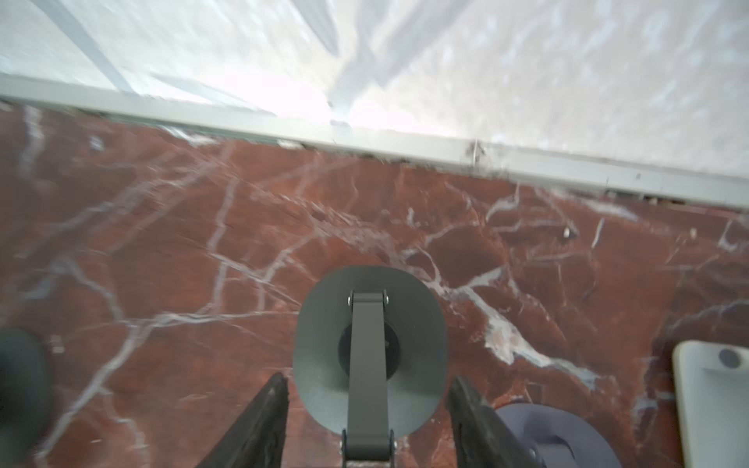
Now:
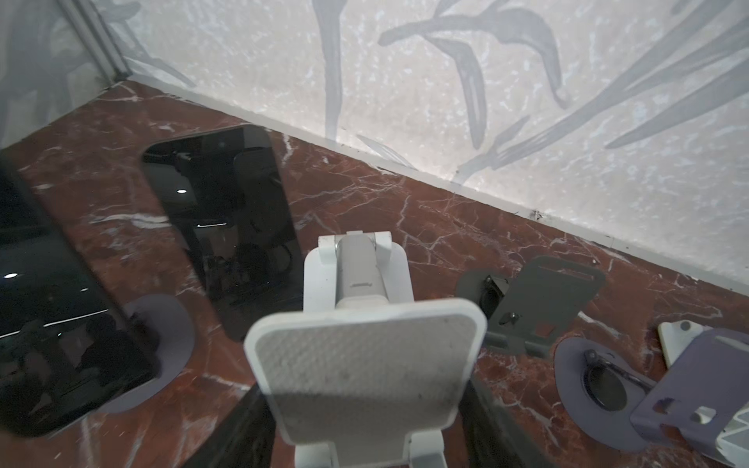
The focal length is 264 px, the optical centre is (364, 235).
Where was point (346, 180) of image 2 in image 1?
[129, 176]
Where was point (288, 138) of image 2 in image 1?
[36, 114]
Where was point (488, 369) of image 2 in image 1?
out of view
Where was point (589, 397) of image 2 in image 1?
out of view
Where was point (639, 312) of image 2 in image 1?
[642, 323]
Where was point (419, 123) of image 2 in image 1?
[215, 28]
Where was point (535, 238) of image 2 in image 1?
[459, 209]
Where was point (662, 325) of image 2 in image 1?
[683, 348]
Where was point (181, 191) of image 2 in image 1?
out of view
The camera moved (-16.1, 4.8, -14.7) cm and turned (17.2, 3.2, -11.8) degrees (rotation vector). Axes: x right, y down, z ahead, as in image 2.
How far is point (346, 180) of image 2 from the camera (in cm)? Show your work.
Same point in image 1: (129, 176)
Lens distortion: small
Without the rotation = (129, 176) rotated by (-17.2, -3.2, 11.8) degrees = (123, 207)
Disparity in x = 123 - 346 = -223 px
Pixels from centre = 123 - 364 = -241 px
Depth = (focal length * move right - pixels from centre * move ahead) / disparity = (264 * (-16.1) - (-241) * (-14.7)) / (-223) = (-4250.4 - 3542.7) / (-223) = -7793.1 / (-223) = 34.9 cm
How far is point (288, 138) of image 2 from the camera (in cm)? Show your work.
Same point in image 1: (36, 114)
Lens distortion: small
Without the rotation = (36, 114) rotated by (-17.2, -3.2, 11.8) degrees = (63, 135)
Disparity in x = 63 - 288 = -225 px
Pixels from centre = 63 - 364 = -301 px
Depth = (focal length * move right - pixels from centre * move ahead) / disparity = (264 * (-16.1) - (-301) * (-14.7)) / (-225) = (-4250.4 - 4424.7) / (-225) = -8675.1 / (-225) = 38.6 cm
